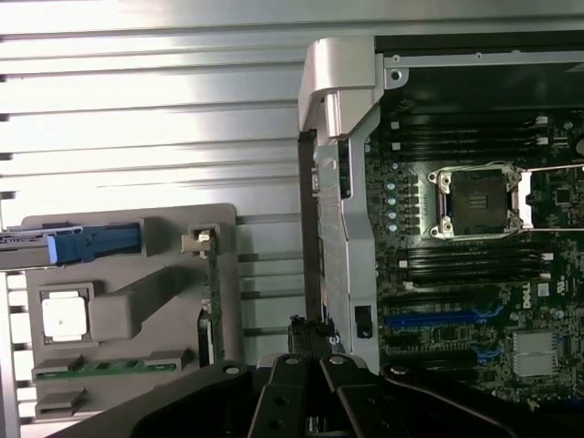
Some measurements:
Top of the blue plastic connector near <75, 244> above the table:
6.5 inches
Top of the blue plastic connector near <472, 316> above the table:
1.2 inches
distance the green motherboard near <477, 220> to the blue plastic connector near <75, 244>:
14.0 inches
